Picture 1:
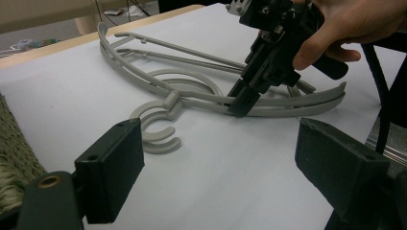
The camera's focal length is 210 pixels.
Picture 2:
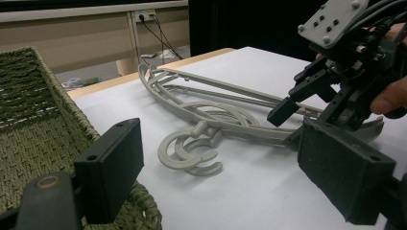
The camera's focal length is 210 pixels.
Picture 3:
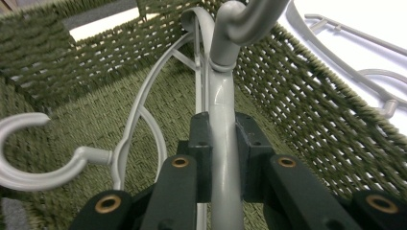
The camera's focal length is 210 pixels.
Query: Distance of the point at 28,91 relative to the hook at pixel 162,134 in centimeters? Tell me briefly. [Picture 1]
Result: Somewhere around 23.6 centimeters.
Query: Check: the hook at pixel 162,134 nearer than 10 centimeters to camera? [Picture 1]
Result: no
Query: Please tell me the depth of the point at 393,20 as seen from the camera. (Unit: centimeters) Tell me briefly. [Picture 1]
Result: Roughly 20.2 centimeters.
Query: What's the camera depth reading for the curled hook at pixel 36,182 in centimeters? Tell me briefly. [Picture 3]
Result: Roughly 13.5 centimeters.
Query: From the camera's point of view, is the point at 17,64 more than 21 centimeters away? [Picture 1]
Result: yes
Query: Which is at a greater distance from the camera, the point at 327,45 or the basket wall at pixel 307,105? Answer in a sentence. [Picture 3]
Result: The farther one is the point at 327,45.
